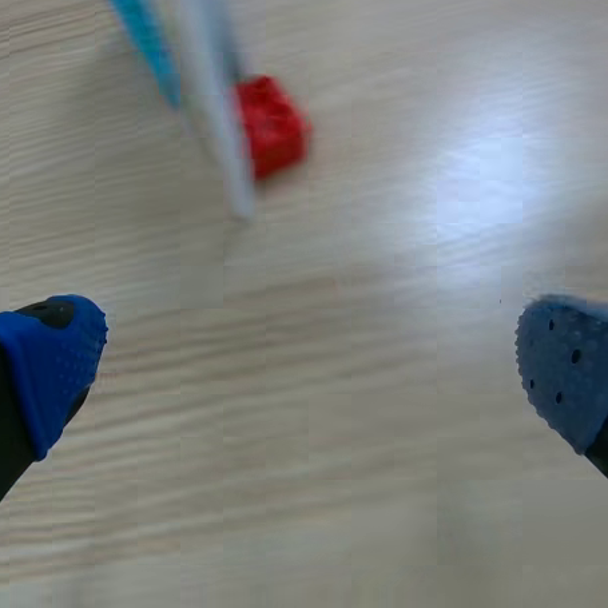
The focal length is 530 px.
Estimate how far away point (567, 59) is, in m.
0.221
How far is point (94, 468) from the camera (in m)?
0.190
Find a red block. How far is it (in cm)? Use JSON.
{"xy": [275, 126], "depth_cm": 21.2}
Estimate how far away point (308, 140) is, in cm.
22.6
